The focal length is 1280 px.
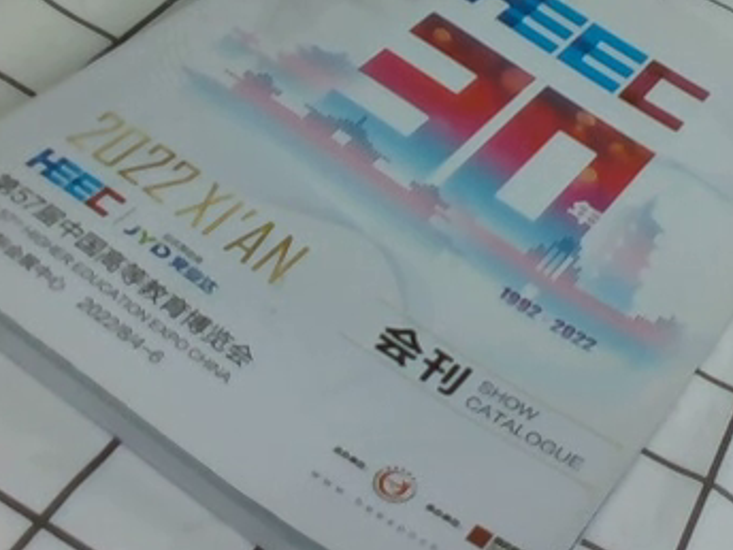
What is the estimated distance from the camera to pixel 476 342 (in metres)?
0.380

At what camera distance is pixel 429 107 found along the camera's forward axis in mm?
445

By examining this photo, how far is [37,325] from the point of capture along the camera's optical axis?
1.158 feet

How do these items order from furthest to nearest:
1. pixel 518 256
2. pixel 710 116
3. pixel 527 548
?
pixel 710 116 > pixel 518 256 > pixel 527 548

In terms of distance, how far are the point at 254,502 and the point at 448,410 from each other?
62mm

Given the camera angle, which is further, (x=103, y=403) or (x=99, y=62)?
(x=99, y=62)

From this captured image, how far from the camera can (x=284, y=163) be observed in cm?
41.2

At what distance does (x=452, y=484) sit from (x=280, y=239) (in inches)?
3.77

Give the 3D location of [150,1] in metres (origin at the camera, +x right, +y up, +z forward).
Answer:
(-0.079, 0.101, 0.471)

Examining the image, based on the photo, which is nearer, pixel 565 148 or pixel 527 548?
pixel 527 548

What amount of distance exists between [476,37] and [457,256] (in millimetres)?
113

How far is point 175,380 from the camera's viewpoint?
351mm

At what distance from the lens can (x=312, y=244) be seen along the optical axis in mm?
393

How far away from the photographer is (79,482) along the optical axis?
1.108ft

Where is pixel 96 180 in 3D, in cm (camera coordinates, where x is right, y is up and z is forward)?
(-8.1, 2.9, 39.0)

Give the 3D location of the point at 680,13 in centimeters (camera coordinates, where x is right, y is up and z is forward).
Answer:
(12.9, 10.8, 52.1)

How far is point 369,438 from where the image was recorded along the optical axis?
13.76 inches

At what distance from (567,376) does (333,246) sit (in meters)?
0.082

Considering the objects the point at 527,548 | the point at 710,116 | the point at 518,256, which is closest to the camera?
the point at 527,548

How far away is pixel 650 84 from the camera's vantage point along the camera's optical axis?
1.584 feet

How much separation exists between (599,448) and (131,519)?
0.129 meters

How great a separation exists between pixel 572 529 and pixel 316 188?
13.7 centimetres

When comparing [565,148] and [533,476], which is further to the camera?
[565,148]
